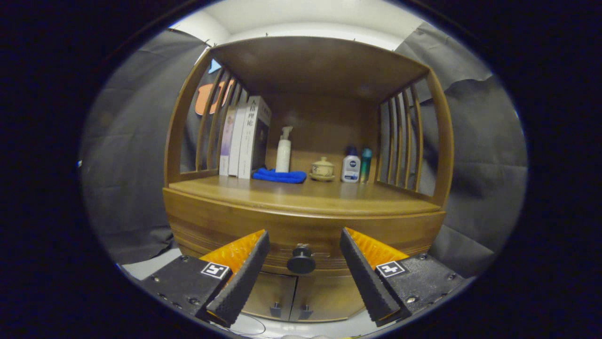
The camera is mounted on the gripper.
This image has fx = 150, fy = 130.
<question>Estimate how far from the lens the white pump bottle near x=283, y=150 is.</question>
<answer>Its depth is about 0.495 m.</answer>
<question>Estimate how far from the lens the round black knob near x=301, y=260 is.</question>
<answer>Its depth is about 0.145 m.</answer>
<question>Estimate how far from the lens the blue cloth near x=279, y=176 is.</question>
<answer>Its depth is about 0.403 m.</answer>
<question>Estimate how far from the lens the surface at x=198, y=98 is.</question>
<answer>Its depth is about 0.734 m.</answer>
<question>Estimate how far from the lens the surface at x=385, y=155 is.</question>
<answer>Its depth is about 0.484 m.</answer>
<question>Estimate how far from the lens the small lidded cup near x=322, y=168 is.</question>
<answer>Its depth is about 0.463 m.</answer>
